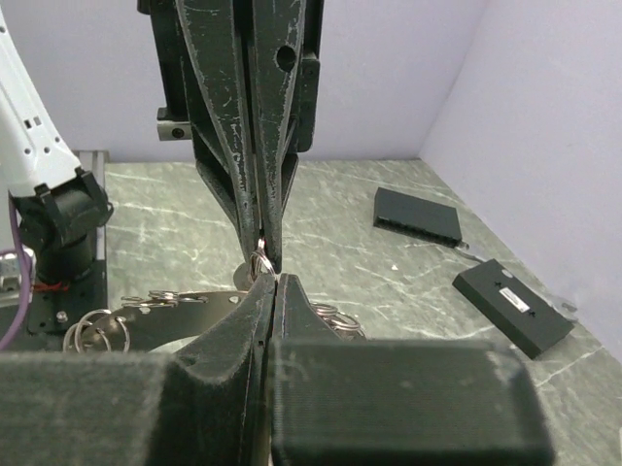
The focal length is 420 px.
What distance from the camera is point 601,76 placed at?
656mm

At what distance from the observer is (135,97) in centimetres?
71.1

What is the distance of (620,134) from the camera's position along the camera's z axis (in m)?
0.64

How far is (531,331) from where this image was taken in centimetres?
62.5

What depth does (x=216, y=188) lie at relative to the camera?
0.19 meters

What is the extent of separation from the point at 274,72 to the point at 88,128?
685 millimetres

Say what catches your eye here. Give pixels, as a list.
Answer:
- band (169, 301)

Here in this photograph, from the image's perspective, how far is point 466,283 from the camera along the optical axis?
0.68 meters

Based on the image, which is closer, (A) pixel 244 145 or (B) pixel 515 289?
(A) pixel 244 145

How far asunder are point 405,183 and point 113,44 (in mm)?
612

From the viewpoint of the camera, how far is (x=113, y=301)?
0.53 metres

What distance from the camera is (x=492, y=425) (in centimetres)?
3.1

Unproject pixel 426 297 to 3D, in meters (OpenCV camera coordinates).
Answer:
(0.178, 0.100, 0.660)

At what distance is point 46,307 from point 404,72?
30.09 inches

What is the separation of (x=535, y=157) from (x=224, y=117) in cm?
75.4

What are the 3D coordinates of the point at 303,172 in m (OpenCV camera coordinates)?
(-0.016, -0.124, 0.861)

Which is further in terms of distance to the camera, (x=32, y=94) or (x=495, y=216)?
(x=495, y=216)

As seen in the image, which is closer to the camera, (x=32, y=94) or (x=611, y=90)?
(x=32, y=94)
